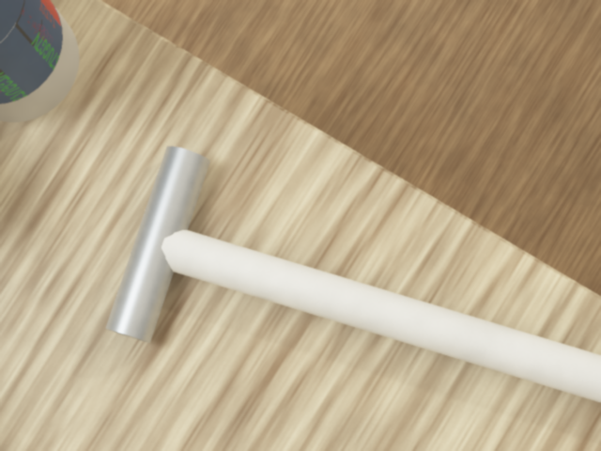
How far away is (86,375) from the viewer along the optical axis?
29.70 inches

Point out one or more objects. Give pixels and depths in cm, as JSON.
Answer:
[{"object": "hammer", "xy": [317, 292], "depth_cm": 72.8}]

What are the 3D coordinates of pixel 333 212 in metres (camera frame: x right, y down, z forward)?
(0.019, -0.007, 0.761)

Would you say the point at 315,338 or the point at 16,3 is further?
the point at 315,338

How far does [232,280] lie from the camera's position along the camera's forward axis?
2.413ft

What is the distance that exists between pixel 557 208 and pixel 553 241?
0.039m

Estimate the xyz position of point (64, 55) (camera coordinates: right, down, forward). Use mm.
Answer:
(-136, -98, 756)

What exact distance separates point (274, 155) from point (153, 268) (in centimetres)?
9.9

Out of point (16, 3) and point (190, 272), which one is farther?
point (190, 272)

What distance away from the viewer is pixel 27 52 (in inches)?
27.63

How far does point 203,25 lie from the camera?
1.589m

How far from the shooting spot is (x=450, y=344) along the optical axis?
719mm

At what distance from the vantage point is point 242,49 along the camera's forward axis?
158.0cm

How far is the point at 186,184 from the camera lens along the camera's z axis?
2.444 feet

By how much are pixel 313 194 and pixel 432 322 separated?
0.106 metres

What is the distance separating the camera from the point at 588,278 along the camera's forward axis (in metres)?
1.502

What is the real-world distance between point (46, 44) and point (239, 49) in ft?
2.852

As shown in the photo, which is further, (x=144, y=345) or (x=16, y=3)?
(x=144, y=345)
